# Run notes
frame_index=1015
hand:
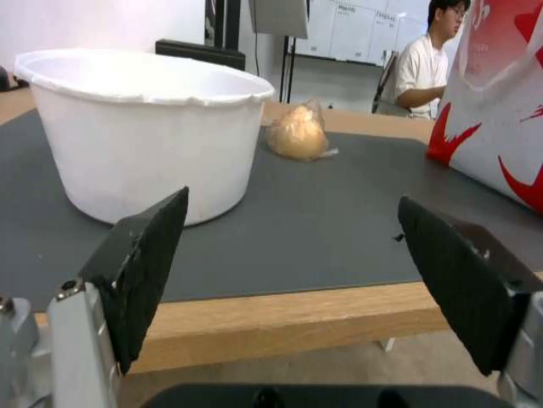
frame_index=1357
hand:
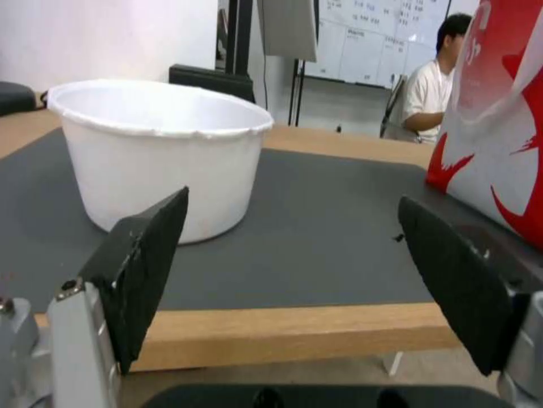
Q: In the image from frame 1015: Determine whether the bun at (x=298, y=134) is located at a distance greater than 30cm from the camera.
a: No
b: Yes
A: b
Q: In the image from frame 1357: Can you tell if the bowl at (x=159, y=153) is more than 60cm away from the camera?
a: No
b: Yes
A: a
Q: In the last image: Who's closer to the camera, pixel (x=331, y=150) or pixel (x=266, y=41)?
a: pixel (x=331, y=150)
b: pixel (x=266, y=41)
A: a
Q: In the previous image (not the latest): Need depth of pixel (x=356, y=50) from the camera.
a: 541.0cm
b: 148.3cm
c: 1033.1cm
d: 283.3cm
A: d
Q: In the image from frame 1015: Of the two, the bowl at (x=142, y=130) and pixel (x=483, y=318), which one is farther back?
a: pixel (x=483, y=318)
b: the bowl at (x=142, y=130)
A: b
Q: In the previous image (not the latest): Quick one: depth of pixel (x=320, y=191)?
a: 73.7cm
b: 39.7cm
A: b
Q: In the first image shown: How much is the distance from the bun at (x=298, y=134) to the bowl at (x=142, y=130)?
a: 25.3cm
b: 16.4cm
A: a
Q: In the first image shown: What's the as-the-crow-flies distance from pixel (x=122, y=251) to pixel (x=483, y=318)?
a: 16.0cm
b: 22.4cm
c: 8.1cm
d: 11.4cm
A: d
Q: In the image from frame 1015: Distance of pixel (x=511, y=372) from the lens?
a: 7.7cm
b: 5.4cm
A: a
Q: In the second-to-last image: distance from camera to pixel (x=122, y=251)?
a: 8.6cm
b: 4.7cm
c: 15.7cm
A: a
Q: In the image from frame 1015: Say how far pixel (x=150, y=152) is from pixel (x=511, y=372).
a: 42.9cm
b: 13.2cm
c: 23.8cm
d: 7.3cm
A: c
